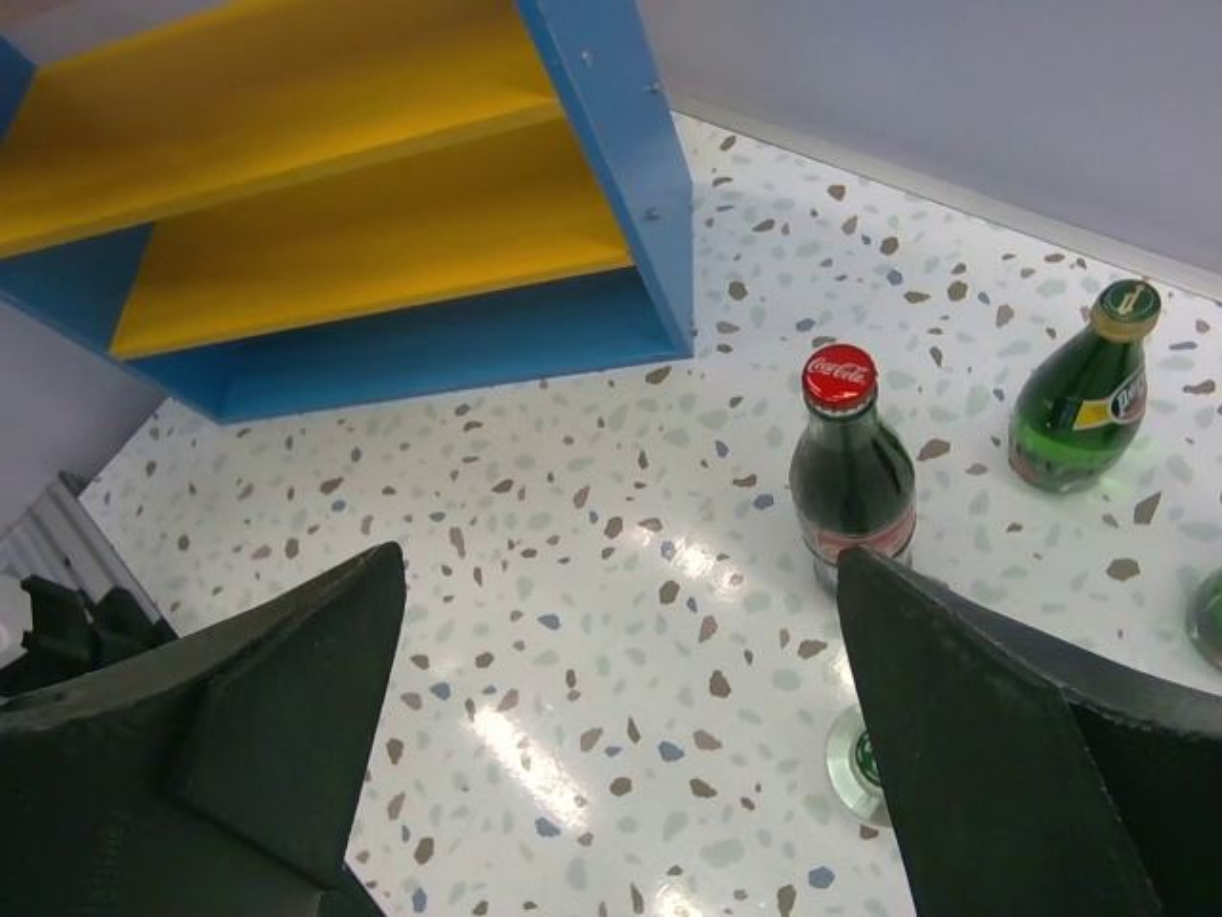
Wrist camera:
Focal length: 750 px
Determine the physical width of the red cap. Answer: approximately 2.6 centimeters
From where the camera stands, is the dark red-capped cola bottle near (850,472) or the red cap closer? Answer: the red cap
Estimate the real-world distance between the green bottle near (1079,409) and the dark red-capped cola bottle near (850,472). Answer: approximately 17.6 centimeters
